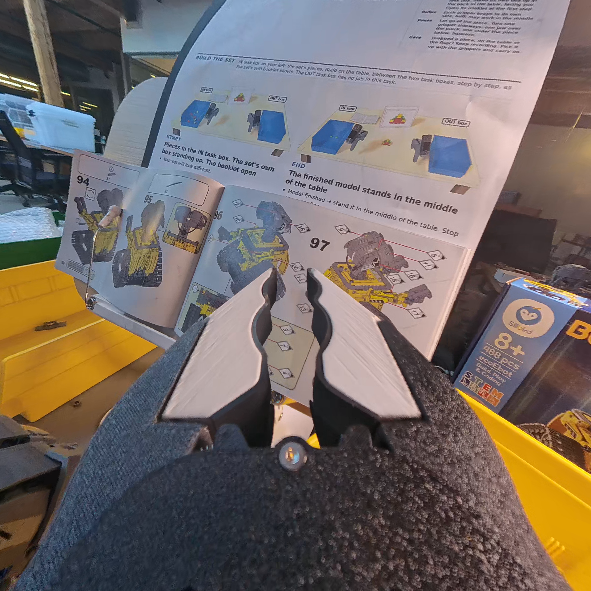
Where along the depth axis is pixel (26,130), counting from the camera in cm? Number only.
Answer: 310.9
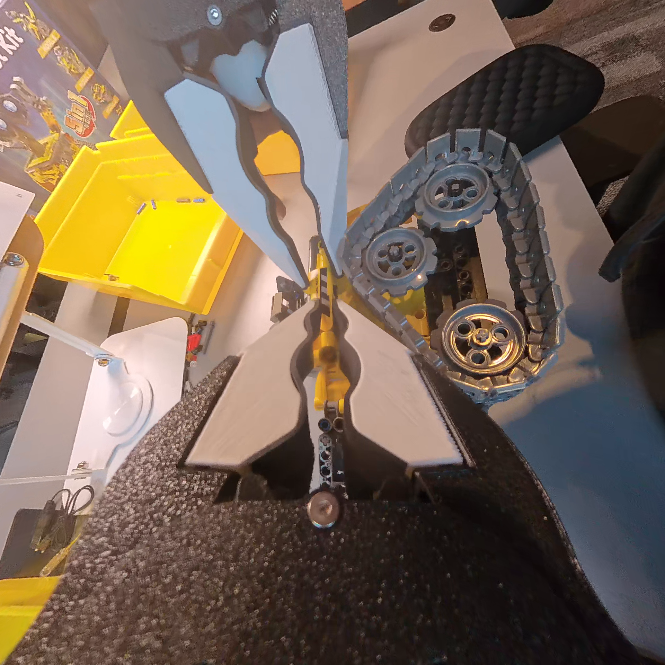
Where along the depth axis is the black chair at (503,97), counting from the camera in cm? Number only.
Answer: 29.7
